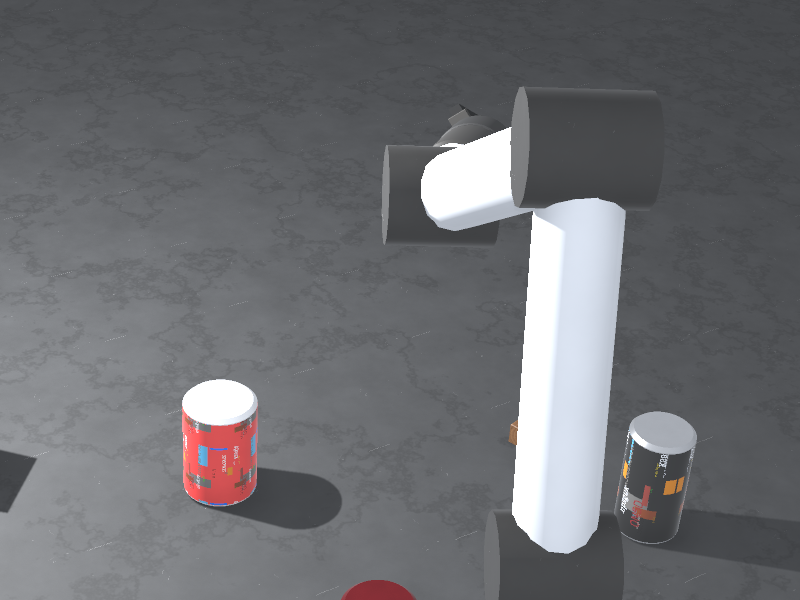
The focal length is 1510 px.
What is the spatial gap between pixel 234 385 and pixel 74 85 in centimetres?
98.3

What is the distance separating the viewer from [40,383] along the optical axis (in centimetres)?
168.2

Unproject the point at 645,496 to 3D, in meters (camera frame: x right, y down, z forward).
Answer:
(0.240, 0.192, 1.483)

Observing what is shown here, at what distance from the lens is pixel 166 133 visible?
2220 mm

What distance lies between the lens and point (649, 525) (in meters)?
1.50

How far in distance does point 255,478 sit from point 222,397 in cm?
9.9

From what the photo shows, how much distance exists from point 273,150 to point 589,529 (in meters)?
1.14

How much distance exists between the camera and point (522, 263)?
196.7cm

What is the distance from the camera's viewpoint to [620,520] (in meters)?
1.52

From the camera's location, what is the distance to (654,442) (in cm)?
145.8

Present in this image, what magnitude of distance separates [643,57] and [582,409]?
1533 millimetres

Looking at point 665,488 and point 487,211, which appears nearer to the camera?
point 487,211

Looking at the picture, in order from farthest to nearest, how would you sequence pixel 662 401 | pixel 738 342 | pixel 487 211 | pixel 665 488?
pixel 738 342 → pixel 662 401 → pixel 665 488 → pixel 487 211

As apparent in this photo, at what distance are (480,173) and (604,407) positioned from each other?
0.21 meters

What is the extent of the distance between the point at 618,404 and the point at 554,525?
1.842ft

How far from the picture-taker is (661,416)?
58.84 inches

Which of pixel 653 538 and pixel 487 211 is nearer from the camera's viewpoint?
pixel 487 211

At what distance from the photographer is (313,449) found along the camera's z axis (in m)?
1.61

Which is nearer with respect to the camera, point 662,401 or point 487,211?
point 487,211

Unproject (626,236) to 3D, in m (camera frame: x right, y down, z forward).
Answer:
(0.306, -0.086, 2.045)

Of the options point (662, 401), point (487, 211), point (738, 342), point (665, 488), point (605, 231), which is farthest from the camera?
point (738, 342)

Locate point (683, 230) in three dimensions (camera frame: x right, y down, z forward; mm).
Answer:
(387, -95, 2068)

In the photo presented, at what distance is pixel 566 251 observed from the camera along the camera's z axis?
3.646 feet
